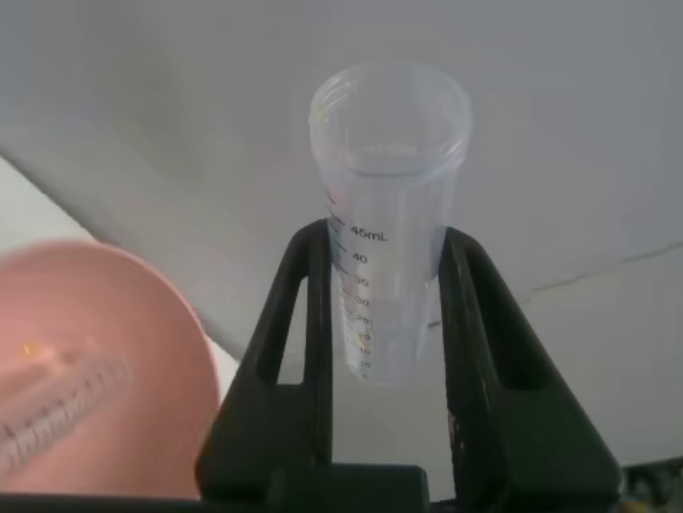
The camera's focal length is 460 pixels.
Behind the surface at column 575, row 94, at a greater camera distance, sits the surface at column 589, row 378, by 18.4 centimeters.
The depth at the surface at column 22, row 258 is 20.5 centimeters.
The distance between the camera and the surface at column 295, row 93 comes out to 26.1 centimeters.
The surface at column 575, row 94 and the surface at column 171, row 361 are 27.6 centimeters apart.
